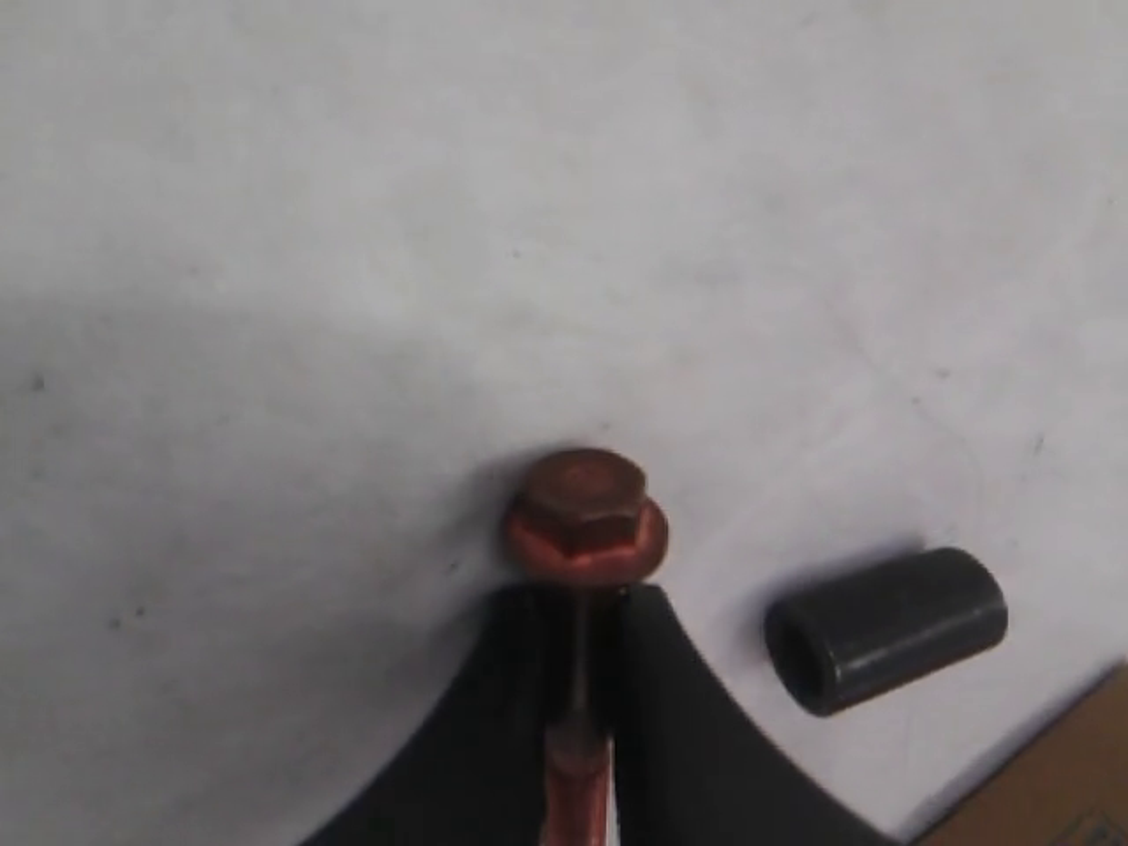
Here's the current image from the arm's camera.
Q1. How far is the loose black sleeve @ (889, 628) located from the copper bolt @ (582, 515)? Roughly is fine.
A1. 67 mm

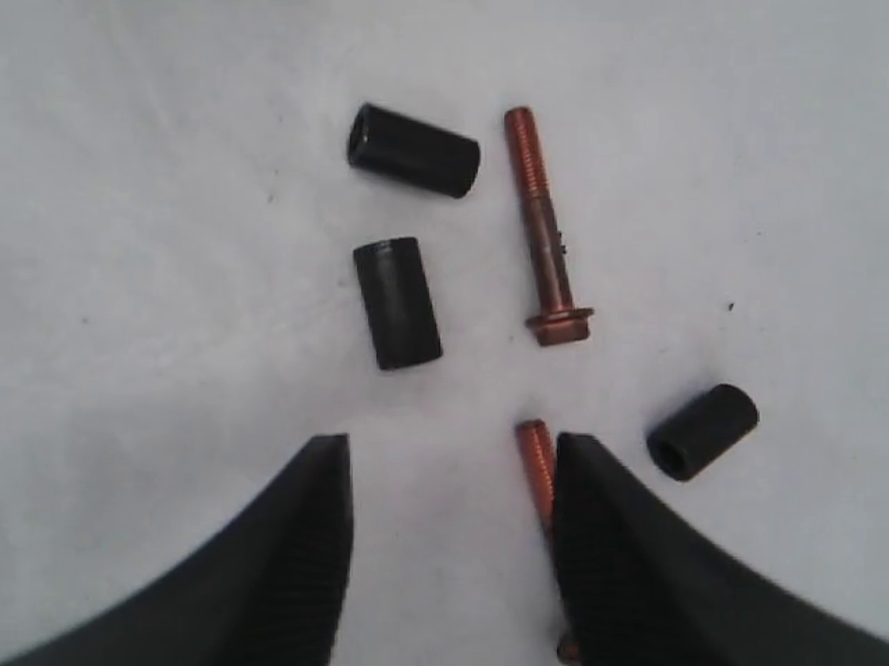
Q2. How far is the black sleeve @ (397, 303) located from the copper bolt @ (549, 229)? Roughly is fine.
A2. 52 mm

